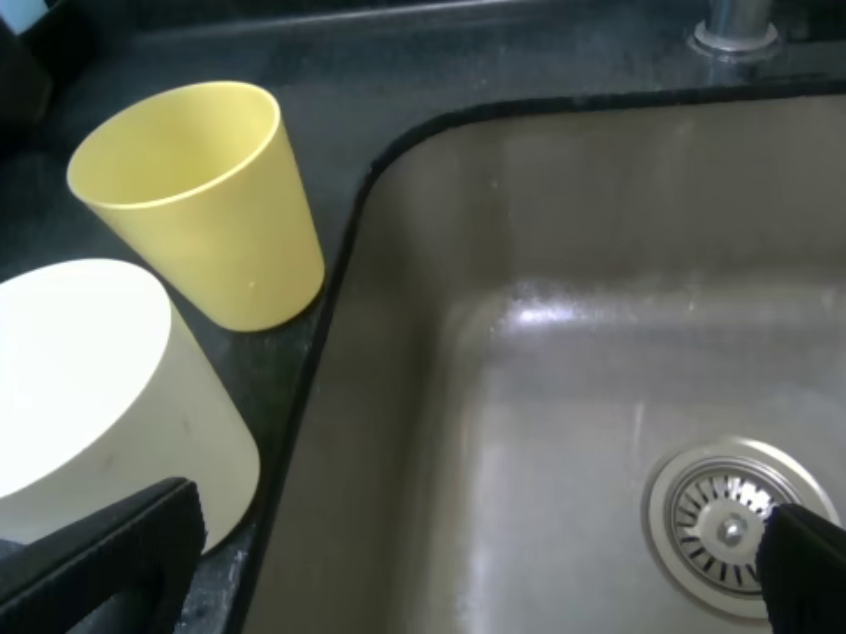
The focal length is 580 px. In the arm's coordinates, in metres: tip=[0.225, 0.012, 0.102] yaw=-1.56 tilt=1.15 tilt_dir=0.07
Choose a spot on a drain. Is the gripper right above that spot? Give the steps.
Drain: at (719, 485)
Spot straight below the gripper: (523, 615)
Gap right in the image ≈ 0.119 m
Gap up in the image ≈ 0.116 m
Image right, in the arm's axes = (cos(yaw), sin(yaw)) = (cos(-1.56), sin(-1.56)) = (0.011, -1.000)
Image up, in the arm's axes = (-sin(yaw), cos(yaw)) = (1.000, 0.011)
Move = gap right × image right + gap up × image up = 0.119 × (0.011, -1.000) + 0.116 × (1.000, 0.011) = (0.117, -0.118) m
Goal = tip + move = (0.225, 0.012) + (0.117, -0.118) = (0.342, -0.106) m
Length of the move = √(0.117² + (-0.118)²) = 0.166 m
Lined up (within 0.02 m)? 0.166 ≥ 0.02, so no
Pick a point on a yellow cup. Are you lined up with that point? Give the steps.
Yellow cup: at (184, 173)
Spot straight below the gripper: (523, 615)
Gap right in the image ≈ -0.137 m
Gap up in the image ≈ 0.160 m
Image right, in the arm's axes = (cos(yaw), sin(yaw)) = (cos(-1.56), sin(-1.56)) = (0.011, -1.000)
Image up, in the arm's axes = (-sin(yaw), cos(yaw)) = (1.000, 0.011)
Move = gap right × image right + gap up × image up = -0.137 × (0.011, -1.000) + 0.160 × (1.000, 0.011) = (0.158, 0.139) m
Goal = tip + move = (0.225, 0.012) + (0.158, 0.139) = (0.383, 0.151) m
Length of the move = √(0.158² + 0.139²) = 0.210 m
Lined up (within 0.02 m)? 0.210 ≥ 0.02, so no
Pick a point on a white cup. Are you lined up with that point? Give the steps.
White cup: at (78, 407)
Spot straight below the gripper: (523, 615)
Gap right in the image ≈ -0.102 m
Gap up in the image ≈ 0.030 m
Image right, in the arm's axes = (cos(yaw), sin(yaw)) = (cos(-1.56), sin(-1.56)) = (0.011, -1.000)
Image up, in the arm's axes = (-sin(yaw), cos(yaw)) = (1.000, 0.011)
Move = gap right × image right + gap up × image up = -0.102 × (0.011, -1.000) + 0.030 × (1.000, 0.011) = (0.029, 0.102) m
Goal = tip + move = (0.225, 0.012) + (0.029, 0.102) = (0.254, 0.114) m
Length of the move = √(0.029² + 0.102²) = 0.106 m
Lined up (within 0.02 m)? 0.106 ≥ 0.02, so no
